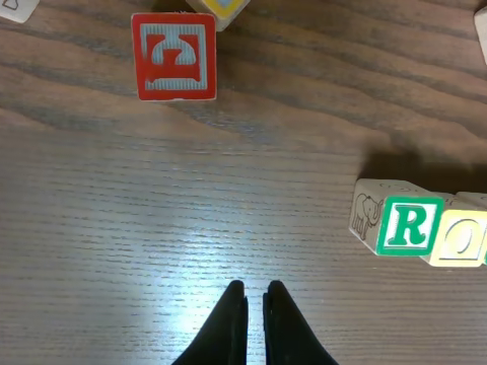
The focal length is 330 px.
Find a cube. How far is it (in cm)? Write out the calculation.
Location: (468, 221)
Edges: (452, 266), (467, 202)
Apparent size = √((467 − 452)² + (266 − 202)²) = 66 px
Physical size ≈ 3.3 cm
Depth = focal length × physical size / apparent size = 330 × 3.3 / 66 = 16.5 cm
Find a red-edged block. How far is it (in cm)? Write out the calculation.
Location: (175, 35)
Edges: (135, 56), (215, 56)
Apparent size = 215 − 135 = 80 px
Physical size ≈ 2.8 cm
Depth = focal length × physical size / apparent size = 330 × 2.8 / 80 = 11.5 cm
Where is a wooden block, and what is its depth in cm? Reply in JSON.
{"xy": [396, 213], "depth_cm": 14.9}
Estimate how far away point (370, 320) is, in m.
0.20
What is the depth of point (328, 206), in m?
0.18
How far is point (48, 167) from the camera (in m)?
0.15
